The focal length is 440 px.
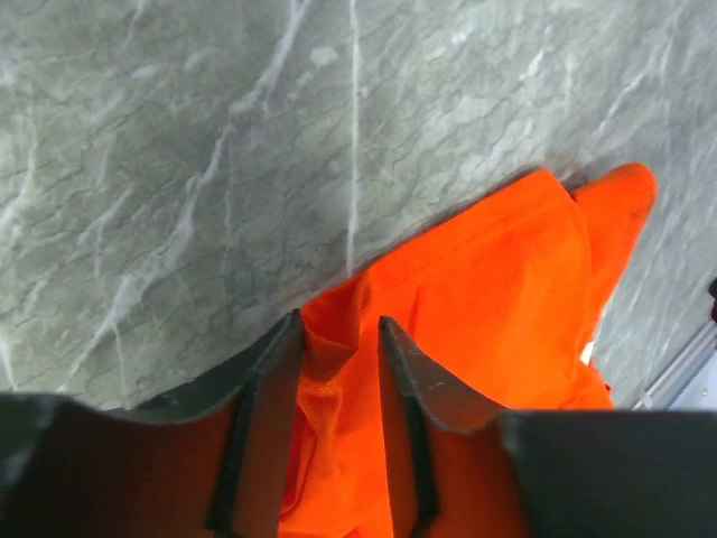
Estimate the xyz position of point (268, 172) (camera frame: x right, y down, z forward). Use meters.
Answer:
(-0.027, -0.031, 0.135)

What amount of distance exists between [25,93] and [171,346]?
0.076 m

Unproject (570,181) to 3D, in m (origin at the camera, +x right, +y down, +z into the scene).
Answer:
(0.115, -0.049, 0.234)

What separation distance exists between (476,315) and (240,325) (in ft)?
0.323

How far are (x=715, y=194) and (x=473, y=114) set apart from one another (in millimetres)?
323

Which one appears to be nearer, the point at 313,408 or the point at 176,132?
the point at 176,132

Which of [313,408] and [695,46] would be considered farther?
[695,46]

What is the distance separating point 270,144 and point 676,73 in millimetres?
268

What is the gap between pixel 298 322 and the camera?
142 mm

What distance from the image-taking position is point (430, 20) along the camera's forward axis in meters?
0.151

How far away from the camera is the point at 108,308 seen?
4.76 inches

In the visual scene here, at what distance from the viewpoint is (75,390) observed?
0.123m

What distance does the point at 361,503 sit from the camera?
0.174 meters

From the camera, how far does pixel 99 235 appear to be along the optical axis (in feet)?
0.374

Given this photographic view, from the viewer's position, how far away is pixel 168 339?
0.134 meters

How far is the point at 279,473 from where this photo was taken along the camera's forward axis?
0.113m

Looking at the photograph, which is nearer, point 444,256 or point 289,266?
point 289,266

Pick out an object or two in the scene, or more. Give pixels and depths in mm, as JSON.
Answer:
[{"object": "orange cloth", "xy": [493, 291], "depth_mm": 188}]
